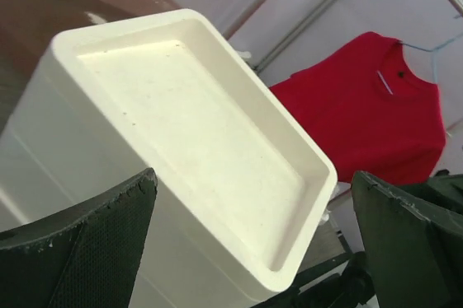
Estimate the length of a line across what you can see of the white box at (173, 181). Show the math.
Real span ~ 25.7 cm
Edge pixels: (45, 53), (282, 290)
Apparent span = sqrt((282 - 45)**2 + (290 - 53)**2) = 335 px
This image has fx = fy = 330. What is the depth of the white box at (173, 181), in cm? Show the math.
Distance = focal length * real span / apparent span = 330 * 25.7 / 335 = 25.3 cm
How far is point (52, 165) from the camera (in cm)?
27.6
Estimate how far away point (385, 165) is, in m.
0.66
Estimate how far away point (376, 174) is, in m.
0.68
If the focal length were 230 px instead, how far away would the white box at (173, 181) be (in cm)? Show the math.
Distance = focal length * real span / apparent span = 230 * 25.7 / 335 = 17.6 cm
